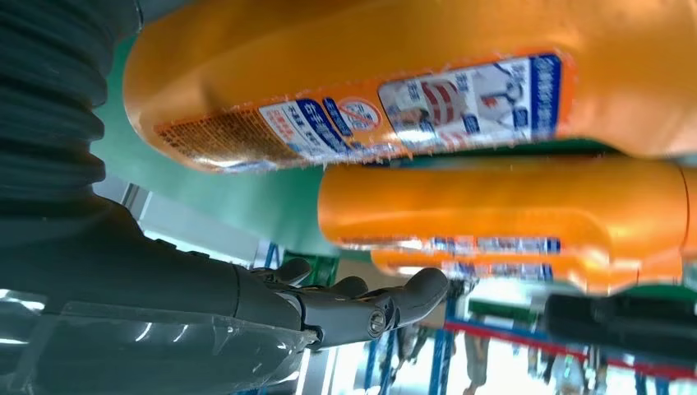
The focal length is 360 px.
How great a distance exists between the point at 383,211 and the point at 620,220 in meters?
0.142

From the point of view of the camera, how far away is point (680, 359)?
0.632 meters

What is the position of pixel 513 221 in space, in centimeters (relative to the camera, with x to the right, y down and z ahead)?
(10.6, 1.3, 22.5)

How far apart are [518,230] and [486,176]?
0.132ft

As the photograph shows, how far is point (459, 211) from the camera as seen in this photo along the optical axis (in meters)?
0.236

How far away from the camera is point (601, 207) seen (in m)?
0.198

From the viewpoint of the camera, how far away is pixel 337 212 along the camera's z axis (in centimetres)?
28.0

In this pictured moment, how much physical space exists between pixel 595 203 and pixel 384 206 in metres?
0.129

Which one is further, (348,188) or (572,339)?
(572,339)

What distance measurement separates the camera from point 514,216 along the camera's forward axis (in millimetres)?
223

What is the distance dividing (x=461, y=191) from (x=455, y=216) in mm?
18

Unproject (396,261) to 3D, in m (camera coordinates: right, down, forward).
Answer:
(0.051, 0.061, 0.368)

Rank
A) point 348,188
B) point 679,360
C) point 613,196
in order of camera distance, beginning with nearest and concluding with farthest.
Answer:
1. point 613,196
2. point 348,188
3. point 679,360

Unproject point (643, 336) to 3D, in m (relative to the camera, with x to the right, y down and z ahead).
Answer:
(0.557, 0.254, 0.659)

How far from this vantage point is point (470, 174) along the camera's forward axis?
9.39 inches

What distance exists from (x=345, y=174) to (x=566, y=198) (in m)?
0.151

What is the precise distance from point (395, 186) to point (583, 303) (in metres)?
0.701

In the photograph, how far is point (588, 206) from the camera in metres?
0.202

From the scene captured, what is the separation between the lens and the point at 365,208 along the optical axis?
0.878ft

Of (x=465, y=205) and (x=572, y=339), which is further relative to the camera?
(x=572, y=339)

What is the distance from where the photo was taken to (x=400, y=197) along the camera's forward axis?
0.254 metres

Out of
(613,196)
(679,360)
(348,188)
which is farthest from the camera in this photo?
(679,360)
